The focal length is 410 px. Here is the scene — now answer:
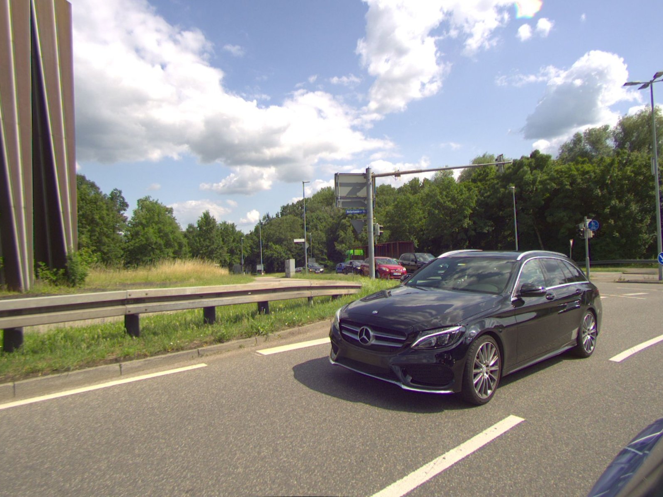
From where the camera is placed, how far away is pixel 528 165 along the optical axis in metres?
46.8

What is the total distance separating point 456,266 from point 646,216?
46.2m

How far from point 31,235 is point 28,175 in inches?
84.2

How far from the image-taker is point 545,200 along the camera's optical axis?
45.3 metres

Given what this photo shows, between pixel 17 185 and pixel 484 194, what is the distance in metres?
47.2

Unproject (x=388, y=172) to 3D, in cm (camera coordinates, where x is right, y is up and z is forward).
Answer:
(280, 364, 2055)

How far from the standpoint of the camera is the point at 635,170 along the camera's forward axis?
138 ft

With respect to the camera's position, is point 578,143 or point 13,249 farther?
point 578,143

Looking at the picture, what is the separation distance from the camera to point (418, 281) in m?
5.84

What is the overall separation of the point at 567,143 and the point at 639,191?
19806 millimetres

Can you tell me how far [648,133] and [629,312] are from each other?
60448 millimetres

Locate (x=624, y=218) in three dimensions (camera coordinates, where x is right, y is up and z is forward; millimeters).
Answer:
(29083, 2852, 42787)

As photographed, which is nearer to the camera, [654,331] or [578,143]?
[654,331]

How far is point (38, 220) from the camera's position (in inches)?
637

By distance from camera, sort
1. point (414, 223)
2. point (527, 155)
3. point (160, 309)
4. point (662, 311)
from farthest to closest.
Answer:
point (414, 223)
point (527, 155)
point (662, 311)
point (160, 309)

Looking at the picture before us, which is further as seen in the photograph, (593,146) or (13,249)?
(593,146)

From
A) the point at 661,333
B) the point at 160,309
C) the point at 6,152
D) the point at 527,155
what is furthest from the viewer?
the point at 527,155

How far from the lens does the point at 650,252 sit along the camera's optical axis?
153 feet

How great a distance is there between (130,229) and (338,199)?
5674 cm

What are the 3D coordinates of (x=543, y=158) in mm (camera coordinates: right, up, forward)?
(24300, 9918, 48661)

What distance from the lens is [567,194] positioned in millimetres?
45005

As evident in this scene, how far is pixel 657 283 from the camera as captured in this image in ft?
65.2

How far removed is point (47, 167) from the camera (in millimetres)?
15808
